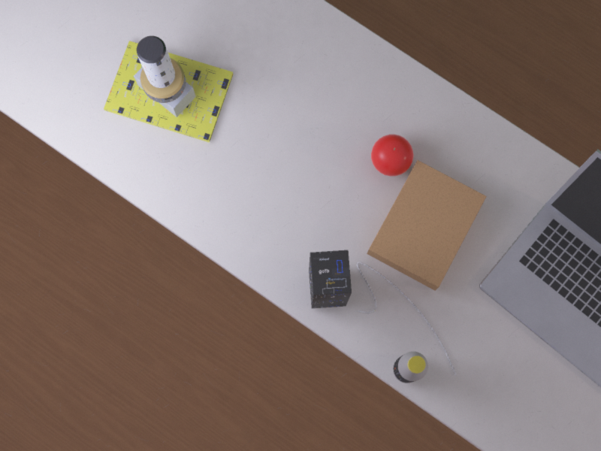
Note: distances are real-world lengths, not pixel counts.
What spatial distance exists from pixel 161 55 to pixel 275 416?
3.880 feet

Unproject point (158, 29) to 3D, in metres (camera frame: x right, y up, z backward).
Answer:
(-0.292, 0.404, -1.914)

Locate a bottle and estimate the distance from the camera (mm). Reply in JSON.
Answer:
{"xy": [410, 367], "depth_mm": 1614}

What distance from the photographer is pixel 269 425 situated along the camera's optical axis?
8.163 feet

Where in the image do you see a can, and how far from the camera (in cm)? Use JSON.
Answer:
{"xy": [155, 62], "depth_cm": 165.5}

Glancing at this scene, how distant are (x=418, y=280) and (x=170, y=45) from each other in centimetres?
69.8

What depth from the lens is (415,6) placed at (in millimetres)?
2736

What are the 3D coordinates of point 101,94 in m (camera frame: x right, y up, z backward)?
(-0.404, 0.266, -1.885)

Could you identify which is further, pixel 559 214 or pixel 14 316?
pixel 14 316

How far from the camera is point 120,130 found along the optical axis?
187.0cm

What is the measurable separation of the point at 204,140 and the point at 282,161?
16.1 cm

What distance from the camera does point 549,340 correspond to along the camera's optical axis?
1.774 metres

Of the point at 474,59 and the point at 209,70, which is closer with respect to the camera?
the point at 209,70

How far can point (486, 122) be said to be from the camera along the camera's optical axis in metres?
1.876

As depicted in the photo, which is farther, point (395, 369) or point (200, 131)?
point (200, 131)

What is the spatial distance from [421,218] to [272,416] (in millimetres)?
936

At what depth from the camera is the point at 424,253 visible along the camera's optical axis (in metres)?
1.769

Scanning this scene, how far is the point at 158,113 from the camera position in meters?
1.866

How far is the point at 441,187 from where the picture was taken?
1.796 meters
